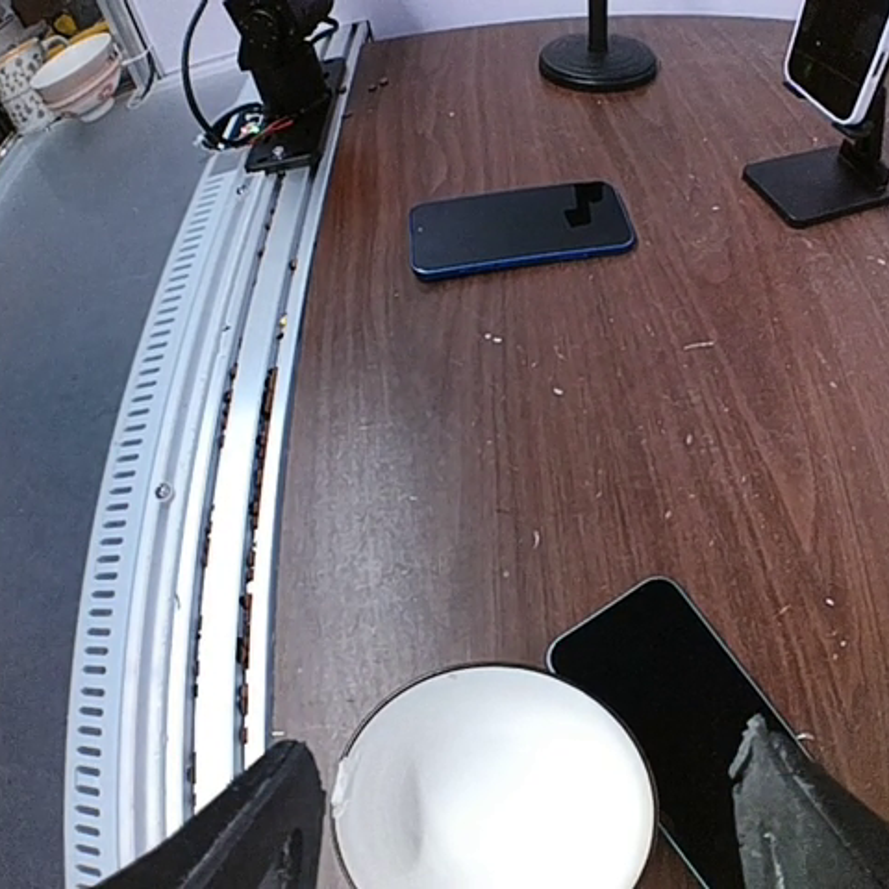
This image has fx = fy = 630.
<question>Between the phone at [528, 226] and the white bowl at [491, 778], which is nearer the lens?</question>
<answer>white bowl</answer>
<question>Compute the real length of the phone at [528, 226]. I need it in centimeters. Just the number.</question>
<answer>14.5</answer>
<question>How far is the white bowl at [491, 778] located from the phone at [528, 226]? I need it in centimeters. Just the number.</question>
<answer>33.3</answer>
